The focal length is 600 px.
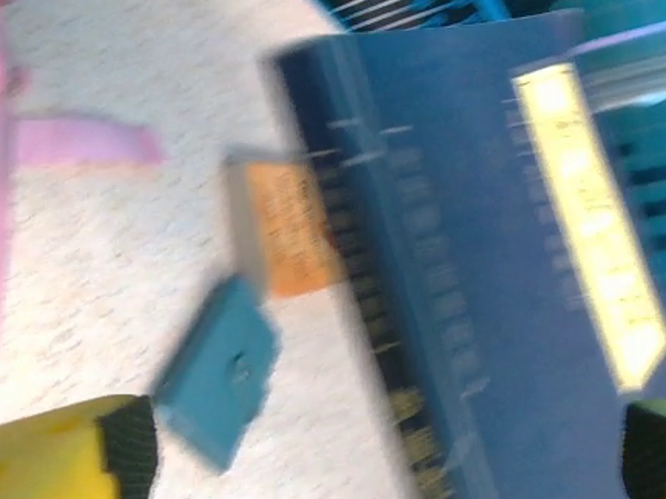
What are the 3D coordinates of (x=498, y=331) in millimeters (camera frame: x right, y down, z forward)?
(33, 16, 119)

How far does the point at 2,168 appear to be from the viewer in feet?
0.813

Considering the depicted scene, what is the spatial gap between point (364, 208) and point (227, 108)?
390 mm

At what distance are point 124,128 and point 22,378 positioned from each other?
0.155 metres

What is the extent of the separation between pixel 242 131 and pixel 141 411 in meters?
0.401

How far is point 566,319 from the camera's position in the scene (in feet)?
0.459

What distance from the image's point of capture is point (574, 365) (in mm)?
139

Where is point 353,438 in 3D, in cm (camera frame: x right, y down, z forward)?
(2.0, 17.1, 55.7)

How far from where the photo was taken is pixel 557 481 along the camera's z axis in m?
0.126

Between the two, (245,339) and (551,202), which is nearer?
(551,202)

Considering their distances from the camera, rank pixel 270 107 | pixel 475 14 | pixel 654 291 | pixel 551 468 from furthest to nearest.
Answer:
pixel 475 14 → pixel 270 107 → pixel 654 291 → pixel 551 468

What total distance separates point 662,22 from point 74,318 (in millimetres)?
668

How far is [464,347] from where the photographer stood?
11.0 cm

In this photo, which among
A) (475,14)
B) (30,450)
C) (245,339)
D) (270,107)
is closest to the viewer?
(30,450)

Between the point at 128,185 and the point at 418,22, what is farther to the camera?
the point at 418,22

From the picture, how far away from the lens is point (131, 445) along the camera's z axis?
9.3 centimetres

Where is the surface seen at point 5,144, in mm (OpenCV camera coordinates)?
(-133, -43, 251)

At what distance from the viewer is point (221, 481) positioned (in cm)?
41.2

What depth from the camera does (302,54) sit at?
9.4cm

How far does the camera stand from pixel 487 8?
635 millimetres

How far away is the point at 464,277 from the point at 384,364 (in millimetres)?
24

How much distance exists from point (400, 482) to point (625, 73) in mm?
560
